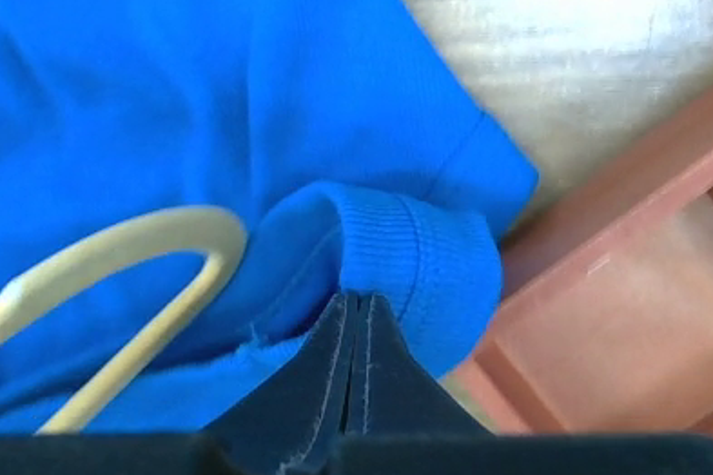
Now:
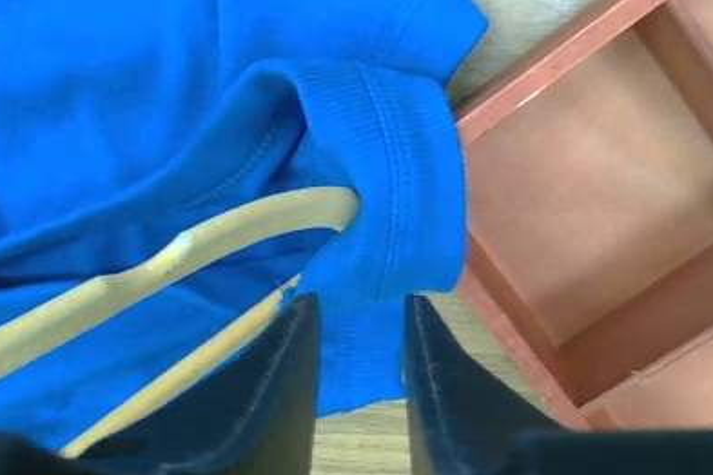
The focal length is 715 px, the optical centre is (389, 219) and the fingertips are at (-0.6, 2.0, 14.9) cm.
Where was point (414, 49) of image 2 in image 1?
[456, 185]
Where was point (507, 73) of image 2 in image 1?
[558, 216]
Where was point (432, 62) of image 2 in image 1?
[476, 198]
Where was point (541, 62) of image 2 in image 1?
[610, 229]
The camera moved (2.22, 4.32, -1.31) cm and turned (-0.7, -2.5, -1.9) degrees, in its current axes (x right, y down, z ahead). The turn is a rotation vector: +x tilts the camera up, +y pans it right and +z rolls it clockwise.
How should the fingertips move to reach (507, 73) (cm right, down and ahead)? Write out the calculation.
In image 1: (558, 216)
Lens distortion: small
Without the rotation = (558, 216) rotated by (0.7, 2.5, 1.9) degrees = (591, 213)
Shift in y = 213 − 73 = 140 px
Pixels from centre = 213 − 219 = -6 px
Depth = (focal length × move down − pixels from centre × move ahead) ÷ shift = (715 × 4.32 − (-6) × (-1.31)) ÷ 140 = (3088.8 − 7.86) ÷ 140 = 3080.94 ÷ 140 = 22.0 cm
Right of the camera = (x − centre x) × depth ÷ focal length = (507 − 389) × 22.0 ÷ 715 = 3.6 cm
Down from the camera = (y − centre y) × depth ÷ focal length = (73 − 219) × 22.0 ÷ 715 = -4.5 cm
Offset = (right, down, depth) − fingertips = (3.6, -4.5, 22.0) − (-0.6, 2.0, 14.9) = (4.2, -6.5, 7.1) cm
Would the fingertips close on that exact spot? no
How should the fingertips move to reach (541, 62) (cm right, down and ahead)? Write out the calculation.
In image 1: (610, 229)
Lens distortion: small
Without the rotation = (610, 229) rotated by (0.7, 2.5, 1.9) degrees = (644, 228)
Shift in y = 228 − 62 = 166 px
Pixels from centre = 228 − 219 = 9 px
Depth = (focal length × move down − pixels from centre × move ahead) ÷ shift = (715 × 4.32 − 9 × (-1.31)) ÷ 166 = (3088.8 − (-11.79)) ÷ 166 = 3100.59 ÷ 166 = 18.7 cm
Right of the camera = (x − centre x) × depth ÷ focal length = (541 − 389) × 18.7 ÷ 715 = 4.0 cm
Down from the camera = (y − centre y) × depth ÷ focal length = (62 − 219) × 18.7 ÷ 715 = -4.1 cm
Offset = (right, down, depth) − fingertips = (4.0, -4.1, 18.7) − (-0.6, 2.0, 14.9) = (4.6, -6.1, 3.8) cm
Would the fingertips close on that exact spot? no
